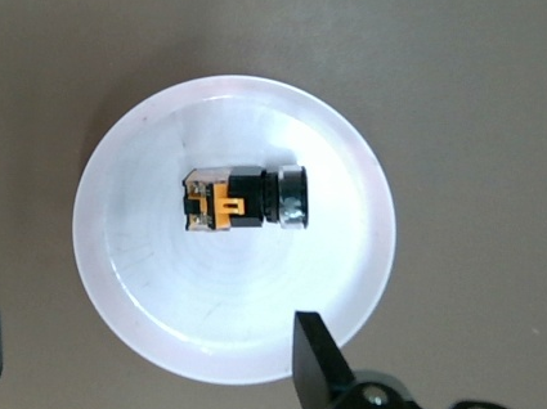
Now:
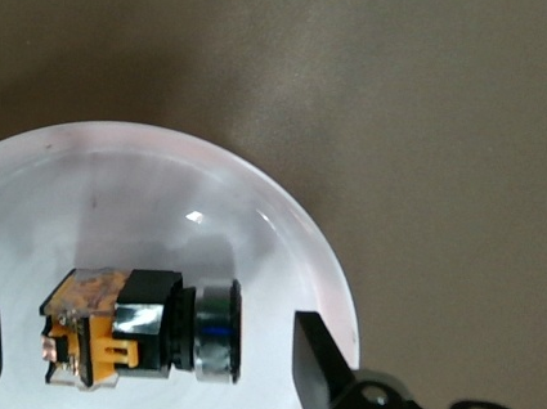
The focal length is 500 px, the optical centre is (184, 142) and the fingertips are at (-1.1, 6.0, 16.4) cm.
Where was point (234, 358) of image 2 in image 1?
[304, 210]
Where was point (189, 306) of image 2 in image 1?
[275, 183]
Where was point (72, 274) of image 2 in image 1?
[194, 171]
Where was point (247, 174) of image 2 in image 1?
[282, 91]
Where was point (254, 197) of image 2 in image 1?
[291, 104]
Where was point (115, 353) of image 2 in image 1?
[229, 207]
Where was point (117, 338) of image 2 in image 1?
[231, 197]
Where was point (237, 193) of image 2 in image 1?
[281, 107]
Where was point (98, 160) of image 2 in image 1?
[178, 116]
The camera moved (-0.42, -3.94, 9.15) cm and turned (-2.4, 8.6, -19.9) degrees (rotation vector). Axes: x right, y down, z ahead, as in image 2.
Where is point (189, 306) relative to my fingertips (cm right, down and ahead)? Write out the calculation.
Match in image 1: (275, 183)
Lens distortion: small
With the camera's turn undone = (275, 183) rotated by (2.4, -8.6, 19.9) degrees = (185, 177)
Shift in y = 177 - 306 = -129 px
Pixels from centre = 177 - 142 = 35 px
Depth = (focal length · move down - pixels from centre · move ahead) / shift = (500 · (-3.94) - 35 · 9.15) / (-129) = (-1970 - 320.25) / (-129) = -2290.25 / (-129) = 17.8 cm
Right of the camera = (x - centre x) · depth / focal length = (189 - 184) · 17.8 / 500 = 0.2 cm
Down from the camera = (y - centre y) · depth / focal length = (306 - 142) · 17.8 / 500 = 5.8 cm
Offset = (right, down, depth) - fingertips = (0.2, 5.8, 17.8) - (-1.1, 6.0, 16.4) = (1.3, -0.2, 1.4) cm
If I closed now, would that point be between the fingertips? maybe
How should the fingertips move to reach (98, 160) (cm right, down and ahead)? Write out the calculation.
Match in image 1: (178, 116)
Lens distortion: small
With the camera's turn undone = (178, 116) rotated by (2.4, -8.6, 19.9) degrees = (117, 81)
Shift in y = 81 - 160 = -79 px
Pixels from centre = 81 - 142 = -61 px
Depth = (focal length · move down - pixels from centre · move ahead) / shift = (500 · (-3.94) - (-61) · 9.15) / (-79) = (-1970 - (-558.15)) / (-79) = -1411.85 / (-79) = 17.9 cm
Right of the camera = (x - centre x) · depth / focal length = (98 - 184) · 17.9 / 500 = -3.1 cm
Down from the camera = (y - centre y) · depth / focal length = (160 - 142) · 17.9 / 500 = 0.6 cm
Offset = (right, down, depth) - fingertips = (-3.1, 0.6, 17.9) - (-1.1, 6.0, 16.4) = (-2.0, -5.4, 1.5) cm
If I closed now, would that point be between the fingertips? no
